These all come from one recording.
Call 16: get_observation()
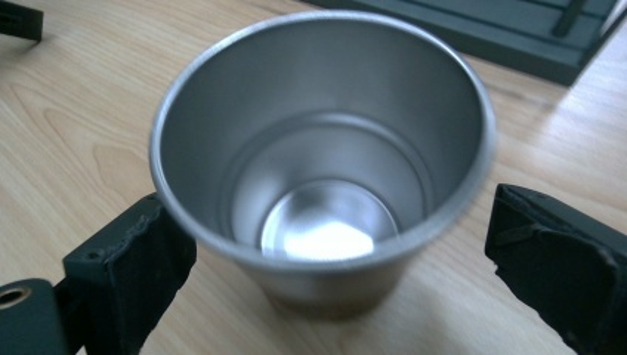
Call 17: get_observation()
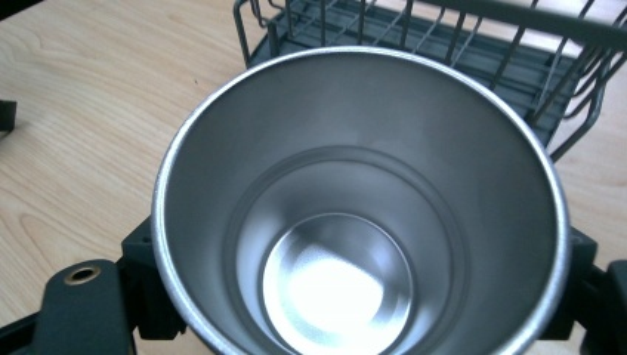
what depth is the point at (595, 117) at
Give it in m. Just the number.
0.156
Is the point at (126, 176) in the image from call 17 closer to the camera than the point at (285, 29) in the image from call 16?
No
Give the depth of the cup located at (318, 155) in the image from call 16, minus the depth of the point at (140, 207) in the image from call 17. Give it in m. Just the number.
-0.069
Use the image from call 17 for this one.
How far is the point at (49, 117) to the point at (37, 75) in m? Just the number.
0.071
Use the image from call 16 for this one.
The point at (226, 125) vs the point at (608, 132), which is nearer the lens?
point at (226, 125)
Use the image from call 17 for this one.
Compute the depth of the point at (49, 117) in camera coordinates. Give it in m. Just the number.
0.267
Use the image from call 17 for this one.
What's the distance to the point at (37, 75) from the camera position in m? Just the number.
0.302
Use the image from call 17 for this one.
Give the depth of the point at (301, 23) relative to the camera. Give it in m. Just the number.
0.272
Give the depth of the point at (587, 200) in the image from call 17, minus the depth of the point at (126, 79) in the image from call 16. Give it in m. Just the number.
-0.031
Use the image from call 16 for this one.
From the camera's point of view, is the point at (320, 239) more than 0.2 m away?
No
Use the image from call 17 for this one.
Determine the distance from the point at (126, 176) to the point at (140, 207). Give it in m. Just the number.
0.032
